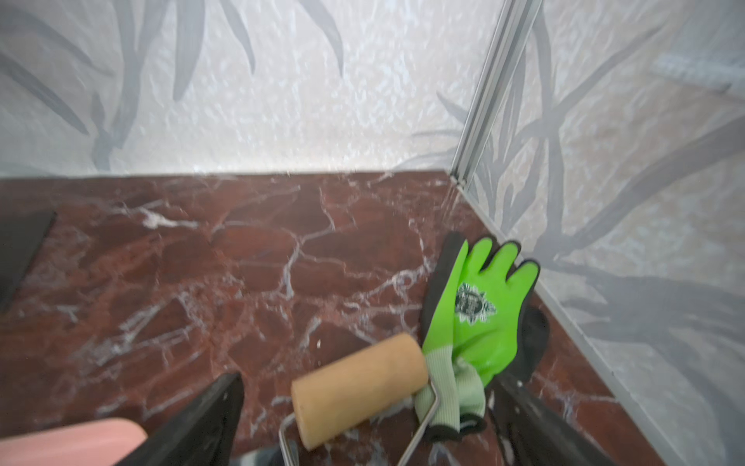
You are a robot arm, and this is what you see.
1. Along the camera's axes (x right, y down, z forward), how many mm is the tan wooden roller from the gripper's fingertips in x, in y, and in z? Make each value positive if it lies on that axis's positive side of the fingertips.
-4, 46, 83
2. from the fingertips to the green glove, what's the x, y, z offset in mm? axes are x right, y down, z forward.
114, 15, 161
